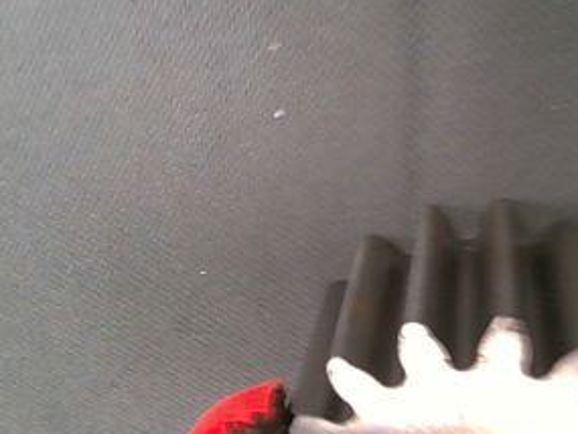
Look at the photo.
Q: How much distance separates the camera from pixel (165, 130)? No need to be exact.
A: It's 11 cm away.
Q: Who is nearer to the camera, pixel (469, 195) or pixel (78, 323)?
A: It looks like pixel (469, 195) is nearer.
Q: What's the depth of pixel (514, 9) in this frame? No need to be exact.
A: 9 cm or so.
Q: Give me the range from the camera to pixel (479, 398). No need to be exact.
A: Roughly 8 cm from the viewpoint.
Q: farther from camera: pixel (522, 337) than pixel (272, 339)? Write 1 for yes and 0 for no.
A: 0
